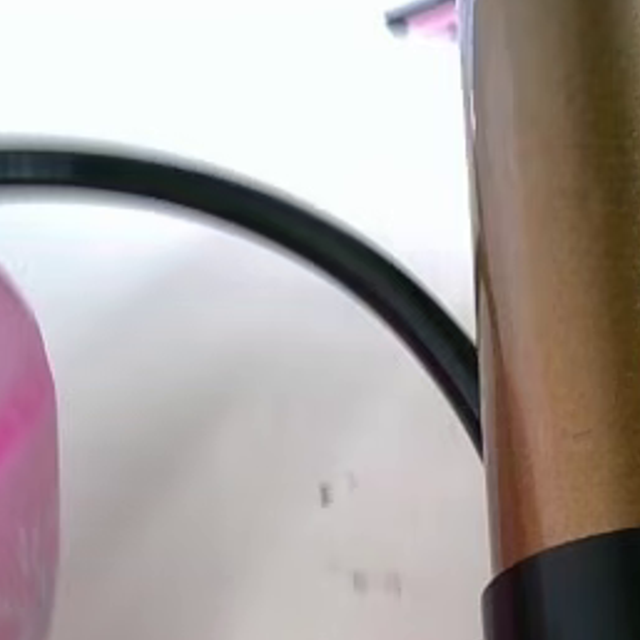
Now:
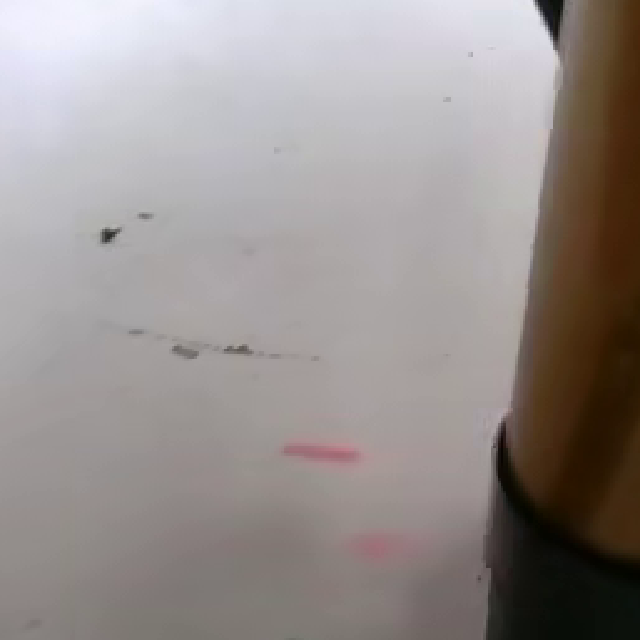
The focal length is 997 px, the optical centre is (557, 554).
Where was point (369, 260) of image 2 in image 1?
hidden
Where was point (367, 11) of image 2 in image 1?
hidden
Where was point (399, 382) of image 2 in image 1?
out of view
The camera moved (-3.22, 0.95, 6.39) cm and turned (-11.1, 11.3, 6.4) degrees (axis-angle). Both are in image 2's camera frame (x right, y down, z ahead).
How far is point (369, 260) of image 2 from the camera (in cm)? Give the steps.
Same point in image 1: hidden, so can't triangulate
Depth ≈ 17.1 cm
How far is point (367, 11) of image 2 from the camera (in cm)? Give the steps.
Same point in image 1: hidden, so can't triangulate
Depth ≈ 22.6 cm
